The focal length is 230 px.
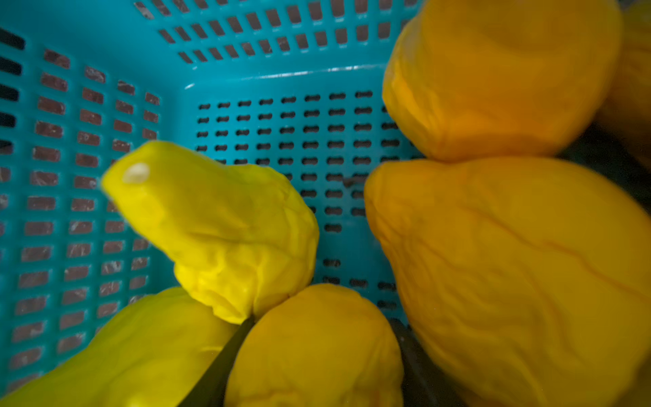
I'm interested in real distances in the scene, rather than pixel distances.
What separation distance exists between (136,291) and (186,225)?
0.365 feet

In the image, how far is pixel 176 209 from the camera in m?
0.064

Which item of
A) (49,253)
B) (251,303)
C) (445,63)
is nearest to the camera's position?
(445,63)

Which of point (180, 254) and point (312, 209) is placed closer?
point (180, 254)

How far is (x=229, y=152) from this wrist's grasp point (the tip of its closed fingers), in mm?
111

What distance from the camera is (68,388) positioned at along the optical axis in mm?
74

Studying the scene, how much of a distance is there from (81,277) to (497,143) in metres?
0.186

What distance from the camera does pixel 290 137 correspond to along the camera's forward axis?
139 millimetres

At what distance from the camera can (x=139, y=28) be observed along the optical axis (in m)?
0.122

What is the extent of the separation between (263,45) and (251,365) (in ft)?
0.461

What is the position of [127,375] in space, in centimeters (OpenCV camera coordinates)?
(-6.7, 5.7, 7.9)

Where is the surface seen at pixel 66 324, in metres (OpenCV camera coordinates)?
(-0.125, 0.057, 0.112)

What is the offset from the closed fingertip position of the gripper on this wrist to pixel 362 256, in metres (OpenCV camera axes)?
(0.023, -0.022, 0.029)

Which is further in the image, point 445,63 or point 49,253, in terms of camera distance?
point 49,253

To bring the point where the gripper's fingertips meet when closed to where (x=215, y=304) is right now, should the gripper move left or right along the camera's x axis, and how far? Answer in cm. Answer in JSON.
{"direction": "left", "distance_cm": 3.9}

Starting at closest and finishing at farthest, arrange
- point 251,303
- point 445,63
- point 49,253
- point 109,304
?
point 445,63, point 251,303, point 49,253, point 109,304

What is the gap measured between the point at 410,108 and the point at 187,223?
0.076 meters

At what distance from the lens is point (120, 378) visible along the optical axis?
0.078m

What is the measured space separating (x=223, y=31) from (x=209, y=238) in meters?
0.113

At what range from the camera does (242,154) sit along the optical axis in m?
0.145

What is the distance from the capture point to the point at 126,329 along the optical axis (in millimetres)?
90

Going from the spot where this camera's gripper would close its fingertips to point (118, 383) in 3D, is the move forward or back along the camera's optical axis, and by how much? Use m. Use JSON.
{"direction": "back", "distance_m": 0.018}

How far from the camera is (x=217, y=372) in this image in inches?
2.40

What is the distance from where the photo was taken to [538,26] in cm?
5.0

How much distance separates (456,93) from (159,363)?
126 mm

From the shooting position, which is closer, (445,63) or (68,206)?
(445,63)

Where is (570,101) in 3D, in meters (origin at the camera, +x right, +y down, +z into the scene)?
(0.060, -0.022, 0.055)
